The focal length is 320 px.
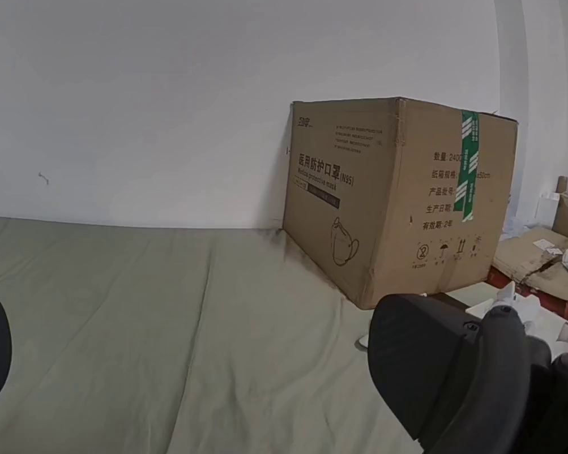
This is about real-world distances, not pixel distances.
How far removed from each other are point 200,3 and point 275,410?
119.2cm

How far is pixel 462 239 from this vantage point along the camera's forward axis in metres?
0.845

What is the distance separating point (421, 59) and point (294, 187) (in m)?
0.894

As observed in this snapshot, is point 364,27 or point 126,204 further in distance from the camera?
point 364,27

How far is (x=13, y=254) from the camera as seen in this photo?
0.679 m

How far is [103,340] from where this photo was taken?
51.8cm

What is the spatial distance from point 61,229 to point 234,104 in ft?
2.522

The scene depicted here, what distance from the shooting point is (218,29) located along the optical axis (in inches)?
38.32

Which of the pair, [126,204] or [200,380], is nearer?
[200,380]

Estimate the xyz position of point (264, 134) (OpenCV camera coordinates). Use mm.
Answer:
(-68, -343, 1169)

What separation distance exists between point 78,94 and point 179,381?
0.963 meters

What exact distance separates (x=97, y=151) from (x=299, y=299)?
2.699ft

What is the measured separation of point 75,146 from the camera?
0.922 meters

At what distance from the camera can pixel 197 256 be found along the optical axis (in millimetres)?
942

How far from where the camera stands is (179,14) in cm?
90.1

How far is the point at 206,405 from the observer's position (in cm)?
44.9

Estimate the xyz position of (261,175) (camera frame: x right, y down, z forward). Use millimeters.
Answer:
(-85, -194, 1220)

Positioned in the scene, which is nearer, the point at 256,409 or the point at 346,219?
the point at 256,409

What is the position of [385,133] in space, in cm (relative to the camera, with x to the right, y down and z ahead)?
(23.7, -19.6, 69.6)

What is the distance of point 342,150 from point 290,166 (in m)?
0.383

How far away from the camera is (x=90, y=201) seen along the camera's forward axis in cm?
100.7

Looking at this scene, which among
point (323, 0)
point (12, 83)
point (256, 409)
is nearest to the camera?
point (256, 409)

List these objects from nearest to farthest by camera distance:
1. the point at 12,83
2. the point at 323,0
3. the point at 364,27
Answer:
1. the point at 12,83
2. the point at 323,0
3. the point at 364,27
